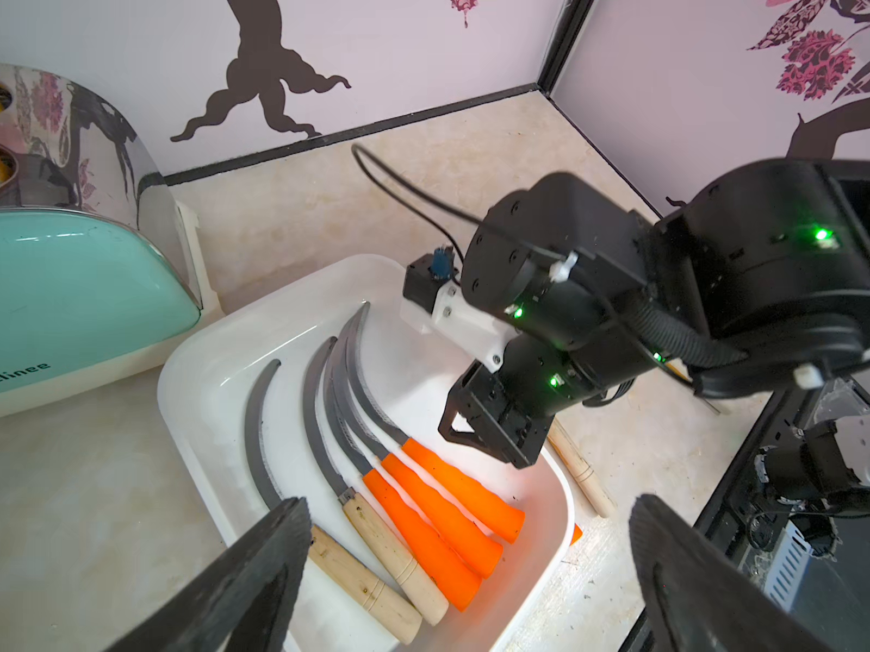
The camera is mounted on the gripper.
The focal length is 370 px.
[request] does the mint-green toaster located at column 72, row 270 fall within 200 mm of gripper tips
(Y/N)
[reply] N.
[request] how far till the fingertips are even with the orange handle located at column 485, row 506
Roughly is fine.
[reply] 188 mm.
[request] Sideways move to line up with the orange handle located at column 485, row 506, please. Roughly is fine.
[reply] 21 mm to the right.
[request] If you want to line up with the white tray located at column 413, row 365, is it a left or a right move?
[reply] Left.
